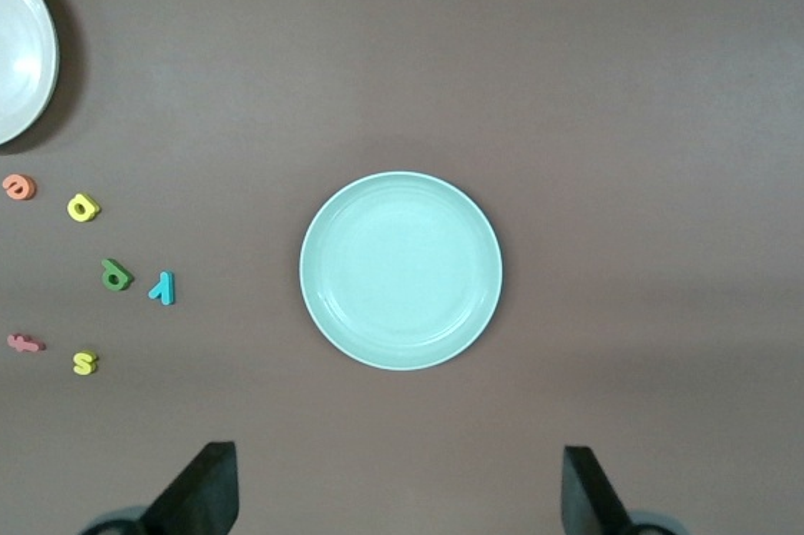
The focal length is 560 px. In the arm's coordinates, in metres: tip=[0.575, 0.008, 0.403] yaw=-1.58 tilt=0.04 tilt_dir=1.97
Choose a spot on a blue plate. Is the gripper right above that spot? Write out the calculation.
Blue plate: at (401, 253)
Where the gripper would land: (442, 263)
Gap right in the picture ≈ -0.041 m
Gap up in the picture ≈ 0.011 m
Picture right, in the arm's axes = (cos(yaw), sin(yaw)) = (cos(-1.58), sin(-1.58)) = (-0.009, -1.000)
Picture up, in the arm's axes = (-sin(yaw), cos(yaw)) = (1.000, -0.009)
Move = gap right × picture right + gap up × picture up = -0.041 × (-0.009, -1.000) + 0.011 × (1.000, -0.009) = (0.011, 0.041) m
New position = tip + move = (0.575, 0.008) + (0.011, 0.041) = (0.586, 0.049) m
Length of the move = √(0.011² + 0.041²) = 0.042 m
Lined up (within 0.02 m)? 0.042 ≥ 0.02, so no
